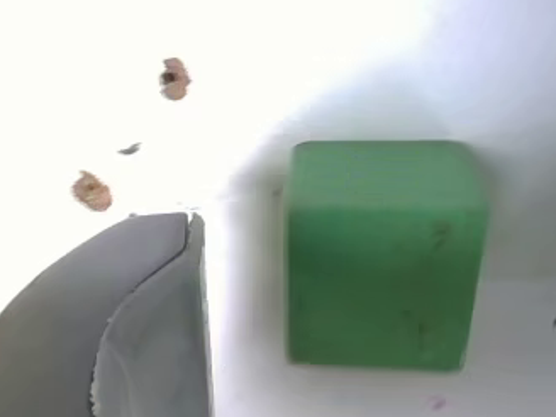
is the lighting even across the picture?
no, the left side is overexposed

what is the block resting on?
a white surface

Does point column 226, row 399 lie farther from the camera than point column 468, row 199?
Yes

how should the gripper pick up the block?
grip it by two opposite sides

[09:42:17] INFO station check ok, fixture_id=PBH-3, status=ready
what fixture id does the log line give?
PBH-3

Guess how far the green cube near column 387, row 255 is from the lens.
Looks like 13.7cm.

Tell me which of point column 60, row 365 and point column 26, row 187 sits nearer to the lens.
Point column 60, row 365, by the look of it.

